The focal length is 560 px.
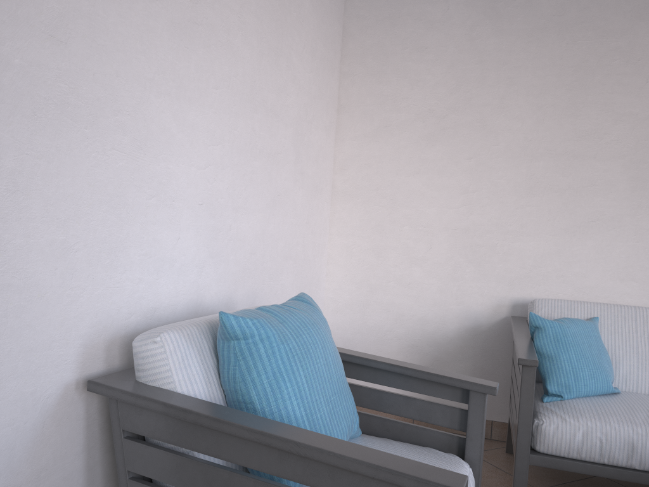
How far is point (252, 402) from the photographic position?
4.15 ft

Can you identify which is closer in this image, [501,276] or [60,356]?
[60,356]

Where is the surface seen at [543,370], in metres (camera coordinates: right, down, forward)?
(0.88, 0.51, 2.26)

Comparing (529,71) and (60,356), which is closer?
(60,356)

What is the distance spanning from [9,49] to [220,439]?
834mm

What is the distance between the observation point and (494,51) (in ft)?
9.44

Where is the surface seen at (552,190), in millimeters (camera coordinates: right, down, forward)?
(1137, -263, 2797)

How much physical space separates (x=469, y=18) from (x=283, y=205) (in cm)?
145

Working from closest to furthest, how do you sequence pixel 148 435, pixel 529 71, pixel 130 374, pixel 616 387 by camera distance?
pixel 148 435
pixel 130 374
pixel 616 387
pixel 529 71

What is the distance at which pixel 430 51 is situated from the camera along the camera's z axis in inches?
117

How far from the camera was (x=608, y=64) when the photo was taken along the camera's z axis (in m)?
2.73

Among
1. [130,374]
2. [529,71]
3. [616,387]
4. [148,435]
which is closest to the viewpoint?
[148,435]

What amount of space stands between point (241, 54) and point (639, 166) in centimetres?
197

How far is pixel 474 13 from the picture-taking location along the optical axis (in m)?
2.90

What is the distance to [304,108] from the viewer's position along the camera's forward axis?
259cm

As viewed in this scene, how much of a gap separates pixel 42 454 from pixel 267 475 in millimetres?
475

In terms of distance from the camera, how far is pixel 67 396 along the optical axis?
1.23 m

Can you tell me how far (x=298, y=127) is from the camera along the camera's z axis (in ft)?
8.31

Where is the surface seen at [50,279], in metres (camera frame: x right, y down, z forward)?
(-0.56, 0.07, 1.16)

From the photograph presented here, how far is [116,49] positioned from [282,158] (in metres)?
1.11

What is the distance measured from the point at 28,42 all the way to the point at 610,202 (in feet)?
8.42

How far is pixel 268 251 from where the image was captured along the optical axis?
2.29m

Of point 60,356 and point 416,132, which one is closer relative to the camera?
point 60,356
